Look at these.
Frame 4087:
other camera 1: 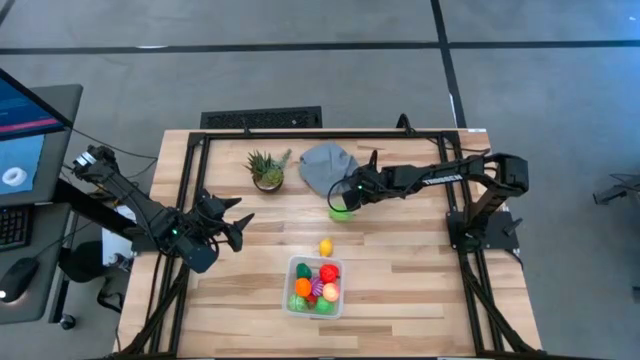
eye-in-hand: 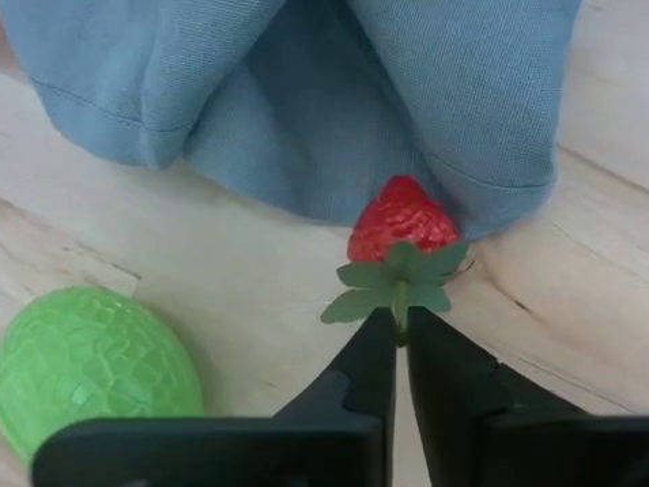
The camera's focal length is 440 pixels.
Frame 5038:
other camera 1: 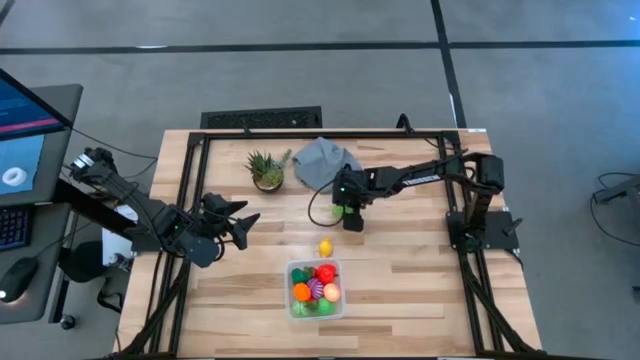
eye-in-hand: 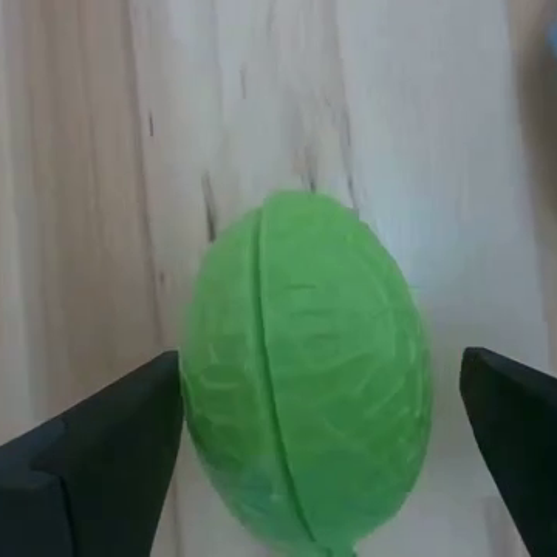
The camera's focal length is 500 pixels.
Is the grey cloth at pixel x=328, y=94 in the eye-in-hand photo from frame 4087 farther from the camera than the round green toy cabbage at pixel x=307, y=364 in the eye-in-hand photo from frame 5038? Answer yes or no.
yes
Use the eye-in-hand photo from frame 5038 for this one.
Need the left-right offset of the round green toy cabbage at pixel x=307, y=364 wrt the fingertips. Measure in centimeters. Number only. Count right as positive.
-0.5
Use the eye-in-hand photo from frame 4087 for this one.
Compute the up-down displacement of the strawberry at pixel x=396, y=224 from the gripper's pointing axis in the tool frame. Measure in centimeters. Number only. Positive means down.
-2.0
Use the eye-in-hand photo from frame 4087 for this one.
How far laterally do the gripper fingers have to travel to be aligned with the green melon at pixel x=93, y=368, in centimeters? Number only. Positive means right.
-7.9
